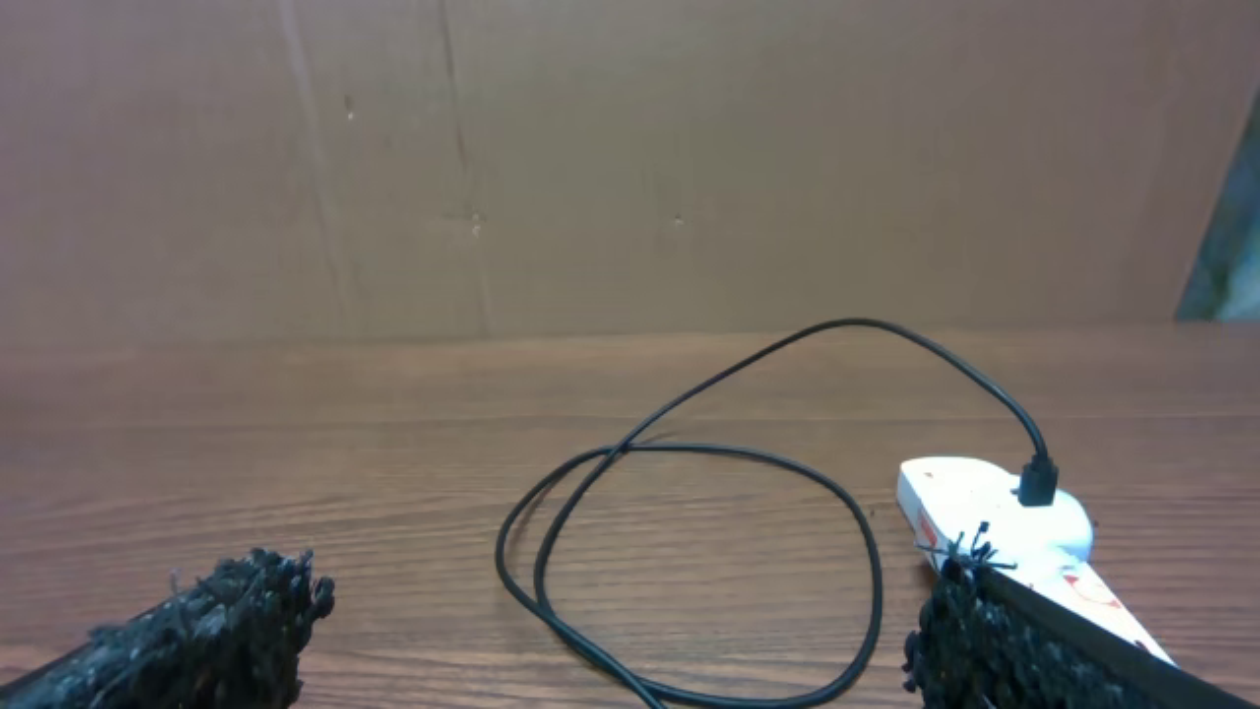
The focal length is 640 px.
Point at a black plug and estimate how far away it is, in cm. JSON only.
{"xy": [1038, 481], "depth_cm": 28.7}
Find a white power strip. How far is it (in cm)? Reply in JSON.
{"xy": [955, 491], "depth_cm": 31.9}
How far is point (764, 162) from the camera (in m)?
0.570
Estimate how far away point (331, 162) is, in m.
0.596
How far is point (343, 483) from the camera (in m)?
0.436
